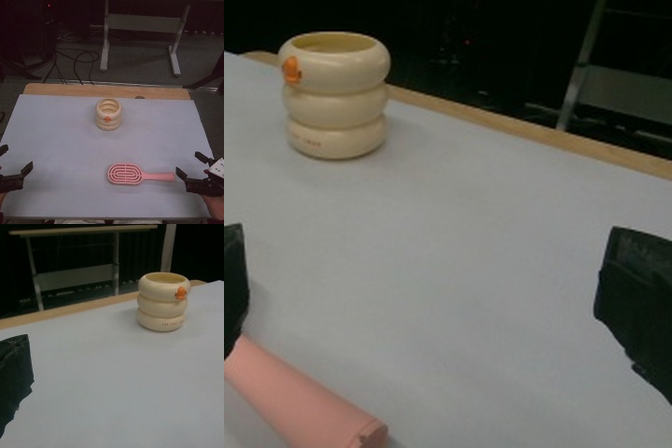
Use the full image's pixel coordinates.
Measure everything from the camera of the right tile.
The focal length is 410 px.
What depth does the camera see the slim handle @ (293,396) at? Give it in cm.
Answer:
16.4 cm
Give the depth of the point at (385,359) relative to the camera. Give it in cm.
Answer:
21.7 cm
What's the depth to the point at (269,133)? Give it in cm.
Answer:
41.1 cm
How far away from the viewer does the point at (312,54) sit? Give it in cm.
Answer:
32.3 cm
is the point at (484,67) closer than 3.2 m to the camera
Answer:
yep
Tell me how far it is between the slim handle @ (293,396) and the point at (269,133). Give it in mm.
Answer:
326 mm
